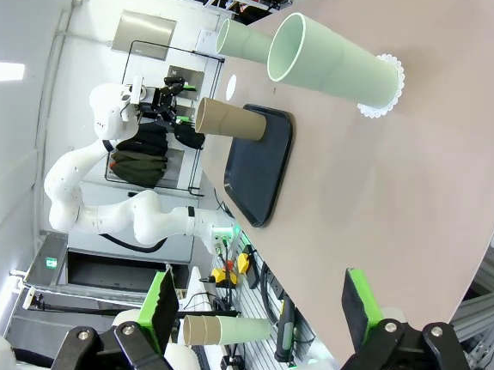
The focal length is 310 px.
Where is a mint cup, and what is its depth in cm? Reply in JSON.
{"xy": [312, 57], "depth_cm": 31.0}
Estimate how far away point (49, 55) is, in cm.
329.6
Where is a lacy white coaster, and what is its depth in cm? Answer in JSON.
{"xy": [371, 112], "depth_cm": 41.5}
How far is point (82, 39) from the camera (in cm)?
365.8
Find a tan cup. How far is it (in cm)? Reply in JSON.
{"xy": [218, 118], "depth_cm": 68.5}
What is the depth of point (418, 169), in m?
0.331
